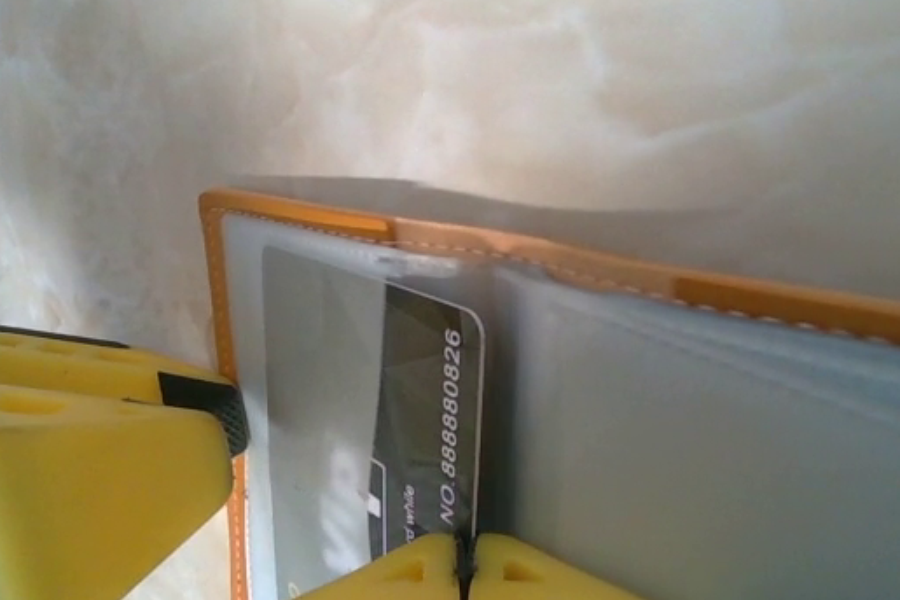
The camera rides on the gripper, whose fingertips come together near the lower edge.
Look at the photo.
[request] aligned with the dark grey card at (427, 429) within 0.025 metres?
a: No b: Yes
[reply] b
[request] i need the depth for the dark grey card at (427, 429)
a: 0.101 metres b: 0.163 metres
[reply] a
